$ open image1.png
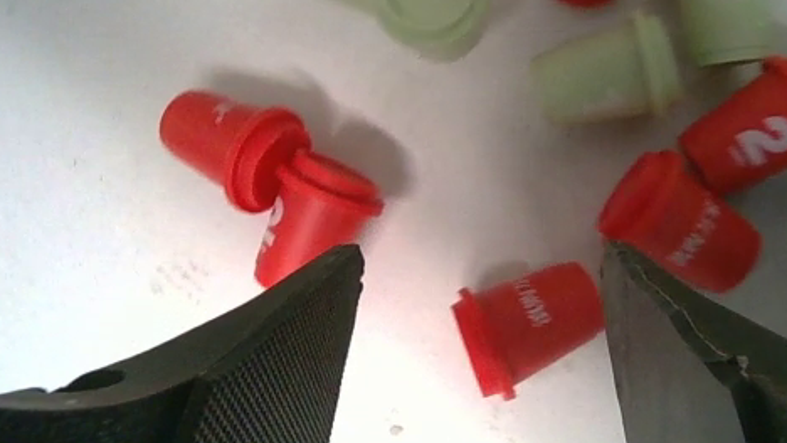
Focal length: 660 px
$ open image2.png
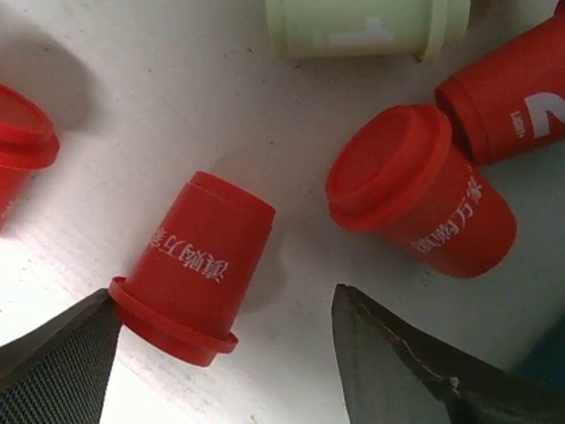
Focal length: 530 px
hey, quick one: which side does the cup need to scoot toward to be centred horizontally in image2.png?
right
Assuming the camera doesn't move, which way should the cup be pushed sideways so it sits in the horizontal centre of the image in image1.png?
left
